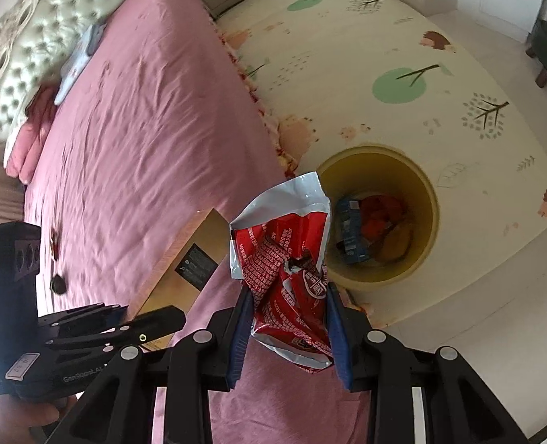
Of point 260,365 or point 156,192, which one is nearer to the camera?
point 260,365

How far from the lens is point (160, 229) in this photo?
314 mm

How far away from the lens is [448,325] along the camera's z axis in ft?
1.78

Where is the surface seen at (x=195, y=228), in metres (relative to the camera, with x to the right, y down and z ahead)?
(-0.061, 0.005, 0.185)

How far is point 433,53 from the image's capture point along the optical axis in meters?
0.62

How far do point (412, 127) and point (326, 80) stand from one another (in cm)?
36.5

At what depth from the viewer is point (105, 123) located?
0.46 meters

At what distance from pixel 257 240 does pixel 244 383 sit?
0.20m

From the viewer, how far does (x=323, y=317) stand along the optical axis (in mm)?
107

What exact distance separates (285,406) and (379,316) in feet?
1.75

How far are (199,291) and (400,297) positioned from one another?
0.63m

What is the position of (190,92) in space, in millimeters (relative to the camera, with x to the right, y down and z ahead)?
(-141, -217, 357)

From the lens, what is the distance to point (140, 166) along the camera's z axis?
0.36 meters

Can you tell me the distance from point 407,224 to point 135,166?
2.072 feet

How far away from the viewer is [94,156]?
0.46 metres

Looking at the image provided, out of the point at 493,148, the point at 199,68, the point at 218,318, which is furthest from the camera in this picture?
the point at 493,148

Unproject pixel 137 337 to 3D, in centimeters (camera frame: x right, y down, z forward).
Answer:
(-8.9, 7.3, 12.8)

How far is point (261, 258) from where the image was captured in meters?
0.12

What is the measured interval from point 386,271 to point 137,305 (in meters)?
0.54

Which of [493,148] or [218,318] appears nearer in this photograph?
[218,318]

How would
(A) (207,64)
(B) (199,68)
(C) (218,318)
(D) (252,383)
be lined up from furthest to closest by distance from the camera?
(A) (207,64), (B) (199,68), (D) (252,383), (C) (218,318)

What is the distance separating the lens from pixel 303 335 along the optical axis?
0.10m
